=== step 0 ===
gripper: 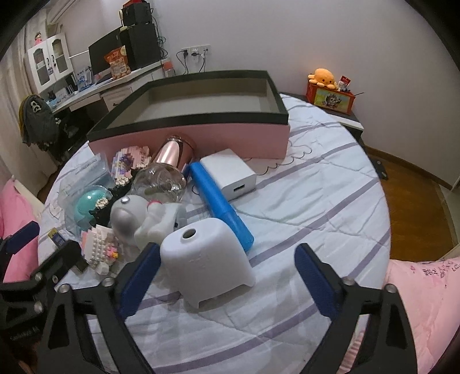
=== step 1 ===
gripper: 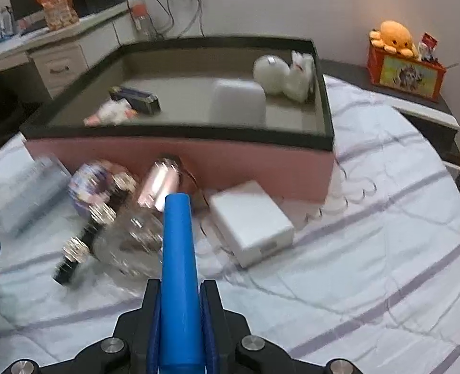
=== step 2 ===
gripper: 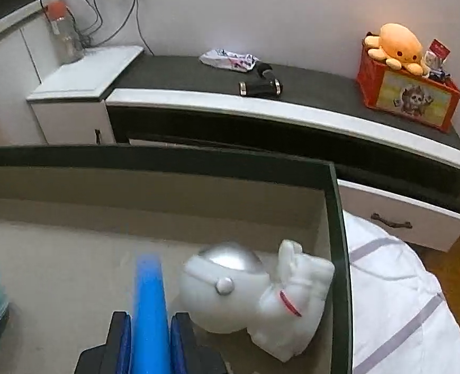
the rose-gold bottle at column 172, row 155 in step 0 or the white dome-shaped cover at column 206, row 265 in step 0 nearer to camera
The white dome-shaped cover.
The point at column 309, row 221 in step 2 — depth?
Approximately 18.9 cm.
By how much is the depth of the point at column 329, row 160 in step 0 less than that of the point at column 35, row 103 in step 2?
75.1 cm.
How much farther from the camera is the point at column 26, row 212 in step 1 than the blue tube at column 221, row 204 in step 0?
5.9 cm.
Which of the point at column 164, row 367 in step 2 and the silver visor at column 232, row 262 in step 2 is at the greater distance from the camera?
The silver visor at column 232, row 262 in step 2.
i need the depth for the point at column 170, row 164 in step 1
Approximately 20.8 cm.
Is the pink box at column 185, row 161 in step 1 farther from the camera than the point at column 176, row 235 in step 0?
Yep.
